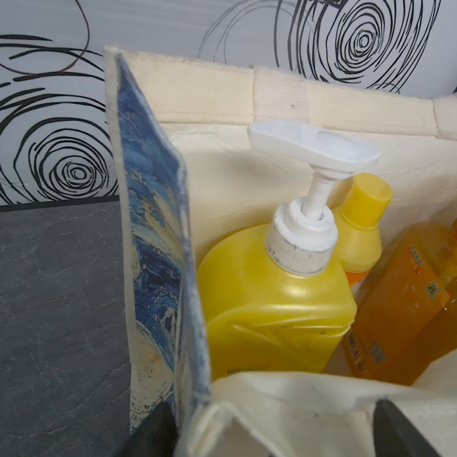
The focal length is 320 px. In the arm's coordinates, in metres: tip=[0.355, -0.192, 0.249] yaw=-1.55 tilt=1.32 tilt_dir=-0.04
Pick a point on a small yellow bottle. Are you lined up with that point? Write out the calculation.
Small yellow bottle: pixel (361, 234)
Going straight down, the gripper lands: below the image
Offset right in the image: about 0.072 m
Offset up in the image: about 0.127 m
Image right, in the arm's axes = (cos(yaw), sin(yaw)) = (cos(-1.55), sin(-1.55)) = (0.021, -1.000)
Image up, in the arm's axes = (-sin(yaw), cos(yaw)) = (1.000, 0.021)
Move = offset right * image right + offset up * image up = 0.072 * (0.021, -1.000) + 0.127 * (1.000, 0.021) = (0.129, -0.069) m
Target = tip + move = (0.355, -0.192) + (0.129, -0.069) = (0.484, -0.261) m
Distance to move = sqrt(0.129^2 + (-0.069)^2) = 0.146 m
Lined up (within 0.02 m)? 0.146 >= 0.02, so no
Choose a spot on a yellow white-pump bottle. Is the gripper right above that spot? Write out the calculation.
Yellow white-pump bottle: pixel (274, 299)
Going straight down, the gripper lands: below the image
Offset right in the image: about 0.008 m
Offset up in the image: about 0.062 m
Image right, in the arm's axes = (cos(yaw), sin(yaw)) = (cos(-1.55), sin(-1.55)) = (0.021, -1.000)
Image up, in the arm's axes = (-sin(yaw), cos(yaw)) = (1.000, 0.021)
Move = offset right * image right + offset up * image up = 0.008 * (0.021, -1.000) + 0.062 * (1.000, 0.021) = (0.062, -0.007) m
Target = tip + move = (0.355, -0.192) + (0.062, -0.007) = (0.417, -0.199) m
Distance to move = sqrt(0.062^2 + (-0.007)^2) = 0.062 m
Lined up (within 0.02 m)? 0.062 >= 0.02, so no
